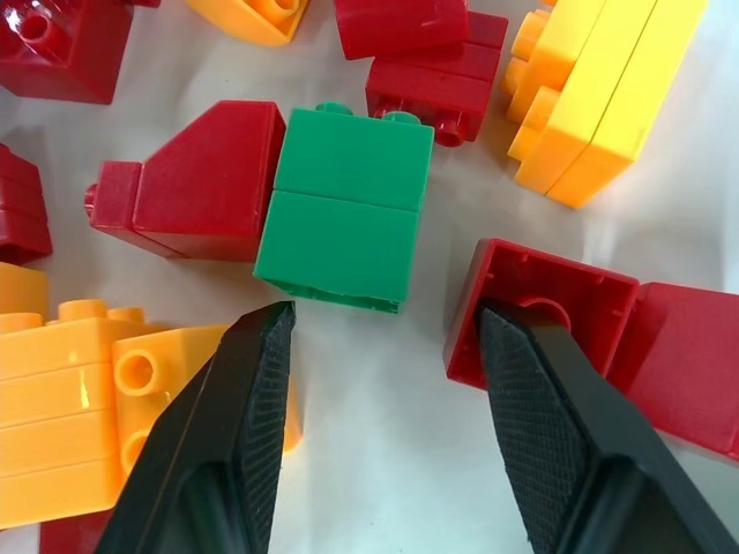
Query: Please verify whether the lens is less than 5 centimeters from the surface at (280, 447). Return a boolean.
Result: False
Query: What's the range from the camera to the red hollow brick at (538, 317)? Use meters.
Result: 0.092 meters
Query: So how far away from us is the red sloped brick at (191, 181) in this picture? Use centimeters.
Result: 9.5 centimeters
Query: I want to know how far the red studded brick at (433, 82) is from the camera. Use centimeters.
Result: 10.5 centimeters
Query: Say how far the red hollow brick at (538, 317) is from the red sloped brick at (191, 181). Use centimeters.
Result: 7.7 centimeters
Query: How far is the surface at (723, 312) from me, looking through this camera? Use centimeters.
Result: 8.5 centimeters
